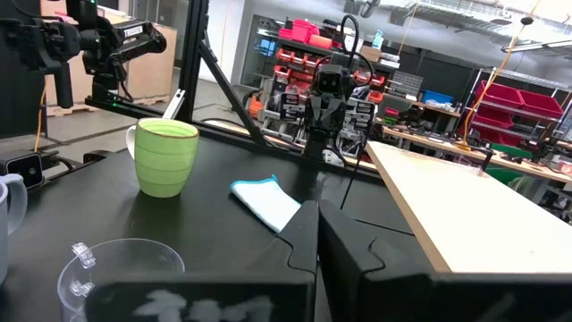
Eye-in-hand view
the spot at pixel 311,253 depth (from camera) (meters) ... 0.064
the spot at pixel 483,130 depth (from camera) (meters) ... 2.680
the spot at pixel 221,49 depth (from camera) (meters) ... 4.271
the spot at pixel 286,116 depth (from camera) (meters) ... 0.627
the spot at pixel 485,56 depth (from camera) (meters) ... 3.054
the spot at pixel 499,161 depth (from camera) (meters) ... 1.699
